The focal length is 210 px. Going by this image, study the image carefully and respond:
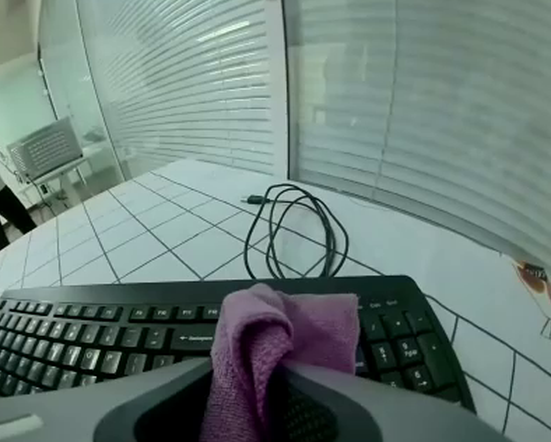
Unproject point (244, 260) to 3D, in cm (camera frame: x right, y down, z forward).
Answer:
(-3.2, 4.1, 21.6)

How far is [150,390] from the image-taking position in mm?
51

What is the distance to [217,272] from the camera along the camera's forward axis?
20.1 centimetres

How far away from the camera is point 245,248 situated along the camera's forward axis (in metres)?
0.228

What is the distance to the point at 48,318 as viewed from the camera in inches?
4.36

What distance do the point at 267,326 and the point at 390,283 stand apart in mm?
120

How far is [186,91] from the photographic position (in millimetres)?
506

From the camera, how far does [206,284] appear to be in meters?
0.155

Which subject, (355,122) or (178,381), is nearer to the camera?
(178,381)

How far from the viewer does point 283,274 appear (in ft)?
0.596

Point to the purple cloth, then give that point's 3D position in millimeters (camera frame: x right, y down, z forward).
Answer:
(273, 323), at (0, 48, 91)

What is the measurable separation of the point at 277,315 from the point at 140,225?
0.927 ft

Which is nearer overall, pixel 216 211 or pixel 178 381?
pixel 178 381

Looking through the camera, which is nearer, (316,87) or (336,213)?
(336,213)

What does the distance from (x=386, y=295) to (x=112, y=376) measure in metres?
0.202

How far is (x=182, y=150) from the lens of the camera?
0.645m

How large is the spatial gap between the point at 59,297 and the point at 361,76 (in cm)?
47.2

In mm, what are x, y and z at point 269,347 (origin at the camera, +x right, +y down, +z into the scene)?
(-1, 55, 83)
